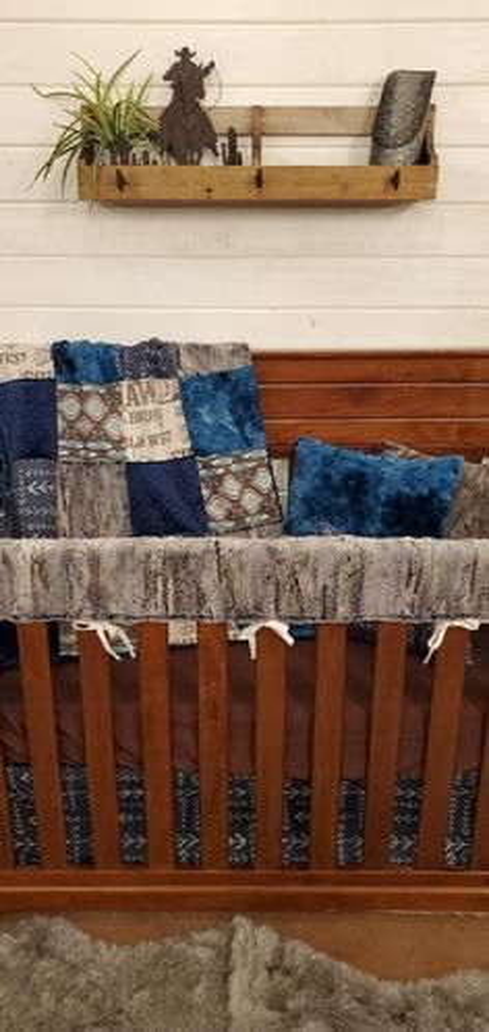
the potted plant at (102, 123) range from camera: 2.51 m
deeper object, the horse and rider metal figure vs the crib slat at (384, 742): the horse and rider metal figure
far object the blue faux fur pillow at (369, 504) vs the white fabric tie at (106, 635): the blue faux fur pillow
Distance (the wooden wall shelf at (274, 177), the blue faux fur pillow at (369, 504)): 0.70 m
